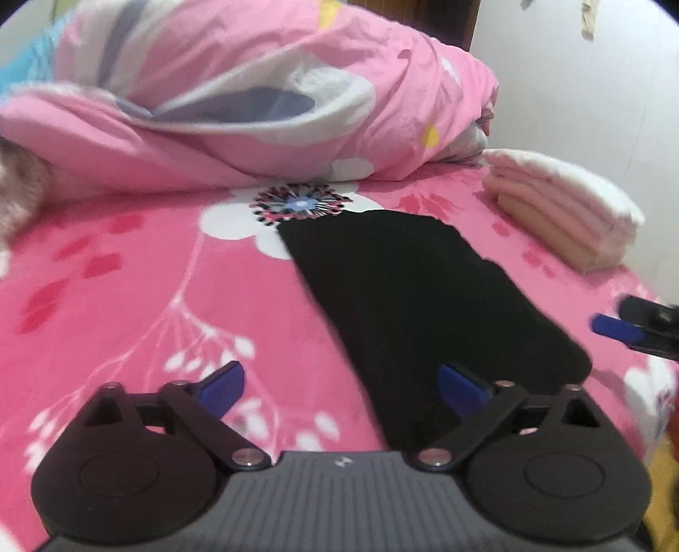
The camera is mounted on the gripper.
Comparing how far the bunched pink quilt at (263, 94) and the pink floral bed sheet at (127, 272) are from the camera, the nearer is the pink floral bed sheet.
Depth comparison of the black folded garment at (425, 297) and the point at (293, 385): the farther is the black folded garment at (425, 297).
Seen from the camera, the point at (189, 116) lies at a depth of 0.306 metres.
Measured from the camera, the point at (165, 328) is 0.215 metres away.
